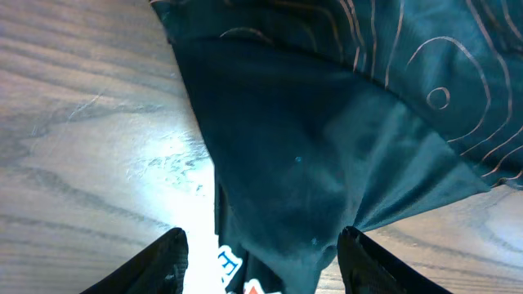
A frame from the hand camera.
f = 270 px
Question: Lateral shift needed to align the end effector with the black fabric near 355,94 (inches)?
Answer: right by 1.9 in

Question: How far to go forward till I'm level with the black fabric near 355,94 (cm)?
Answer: 6.7 cm

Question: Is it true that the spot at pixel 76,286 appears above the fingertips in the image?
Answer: no

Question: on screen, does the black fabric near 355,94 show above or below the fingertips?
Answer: above

